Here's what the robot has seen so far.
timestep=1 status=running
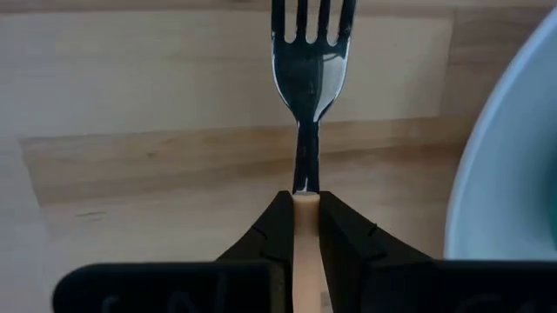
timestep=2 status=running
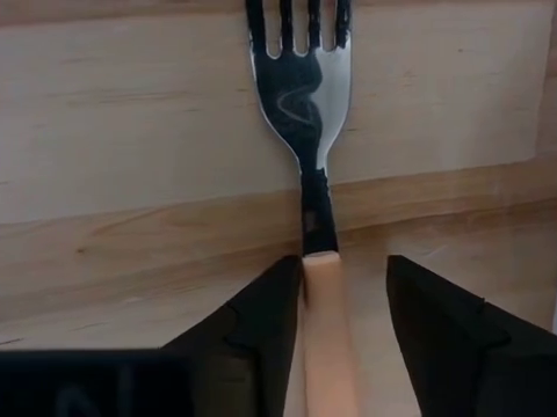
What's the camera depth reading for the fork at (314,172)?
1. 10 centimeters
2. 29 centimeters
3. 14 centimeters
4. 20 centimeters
1
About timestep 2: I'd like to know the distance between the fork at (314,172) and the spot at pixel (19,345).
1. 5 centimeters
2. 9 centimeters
2
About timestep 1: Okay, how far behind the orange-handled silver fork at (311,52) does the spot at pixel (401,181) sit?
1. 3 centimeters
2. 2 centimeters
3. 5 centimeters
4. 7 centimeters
3
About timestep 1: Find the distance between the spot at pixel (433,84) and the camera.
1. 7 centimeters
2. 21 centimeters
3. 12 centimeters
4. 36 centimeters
3
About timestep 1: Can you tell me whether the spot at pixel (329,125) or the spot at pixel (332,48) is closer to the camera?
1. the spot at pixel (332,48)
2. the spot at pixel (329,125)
1
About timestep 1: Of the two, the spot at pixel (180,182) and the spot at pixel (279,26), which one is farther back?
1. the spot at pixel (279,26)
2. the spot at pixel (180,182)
2
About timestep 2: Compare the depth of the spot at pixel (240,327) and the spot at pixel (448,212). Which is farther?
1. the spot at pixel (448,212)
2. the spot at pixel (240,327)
1
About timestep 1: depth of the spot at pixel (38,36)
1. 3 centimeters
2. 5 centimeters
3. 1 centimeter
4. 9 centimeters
4
